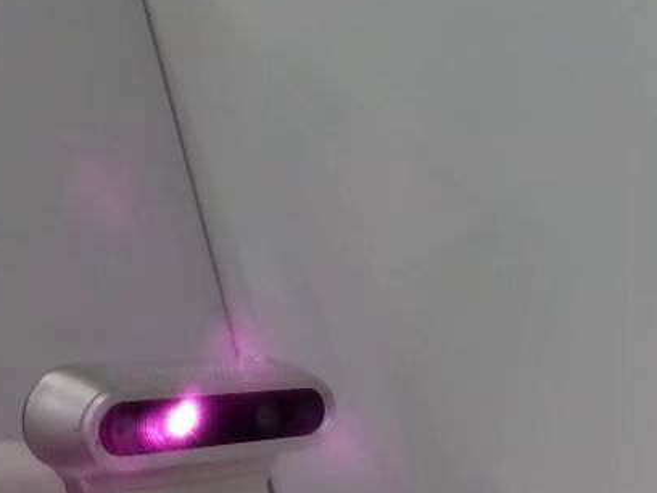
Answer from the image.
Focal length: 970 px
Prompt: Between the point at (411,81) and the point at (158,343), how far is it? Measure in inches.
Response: Roughly 26.6 in.

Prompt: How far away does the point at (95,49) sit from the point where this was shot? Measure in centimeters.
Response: 133.8 cm from the camera.

